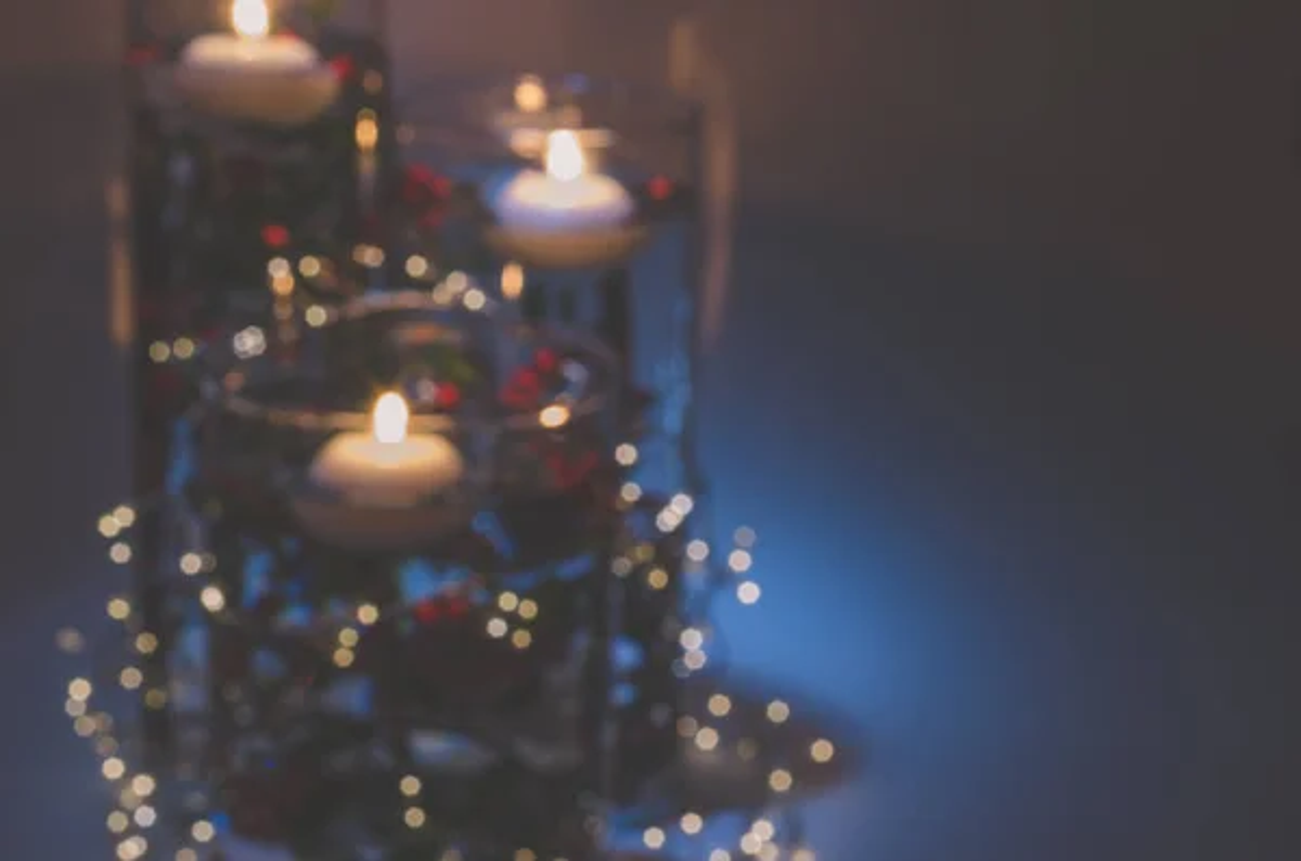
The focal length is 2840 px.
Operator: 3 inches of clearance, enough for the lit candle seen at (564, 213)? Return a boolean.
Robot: True
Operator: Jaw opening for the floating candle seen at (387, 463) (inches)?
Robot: Approximately 1.5 inches.
